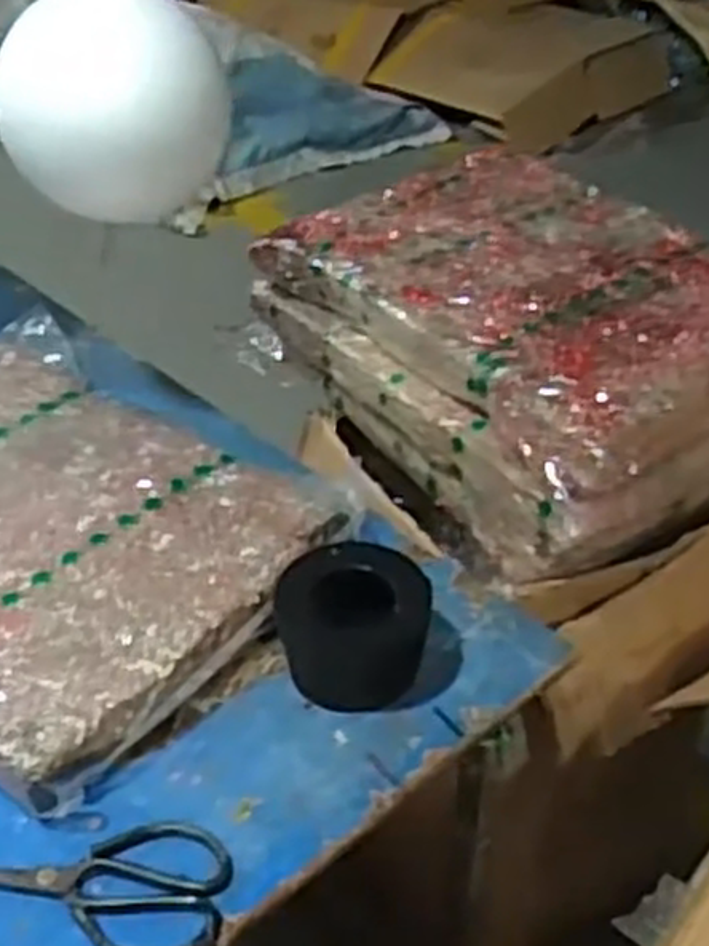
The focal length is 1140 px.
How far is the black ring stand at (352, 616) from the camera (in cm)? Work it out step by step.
Edges: (352, 540), (352, 712)
True size ~ 13.1 cm
Apparent size = 712 - 540 = 172 px
Depth = focal length * true size / apparent size = 1140 * 13.1 / 172 = 86.8 cm
